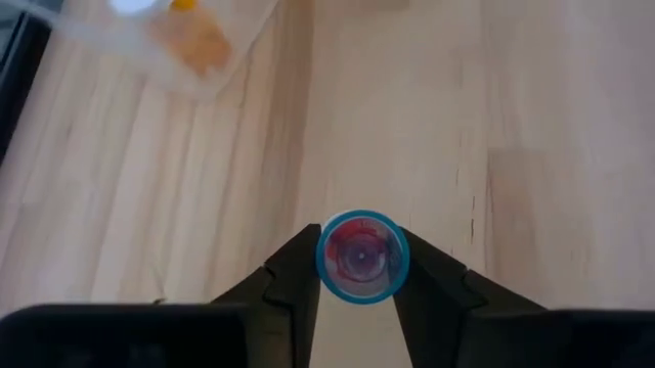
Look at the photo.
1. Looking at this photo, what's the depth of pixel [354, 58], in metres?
0.220 m
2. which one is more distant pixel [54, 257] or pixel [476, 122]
pixel [54, 257]
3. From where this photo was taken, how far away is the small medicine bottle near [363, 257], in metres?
0.087 m
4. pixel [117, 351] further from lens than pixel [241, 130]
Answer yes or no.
no
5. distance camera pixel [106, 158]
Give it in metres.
0.246 m
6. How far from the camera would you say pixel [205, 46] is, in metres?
0.242 m
